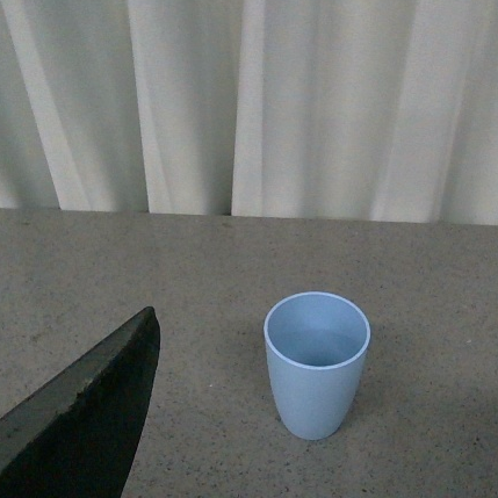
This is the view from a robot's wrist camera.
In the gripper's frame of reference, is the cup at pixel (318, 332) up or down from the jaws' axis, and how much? 20 cm down
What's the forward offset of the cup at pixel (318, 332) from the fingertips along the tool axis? approx. 21 cm
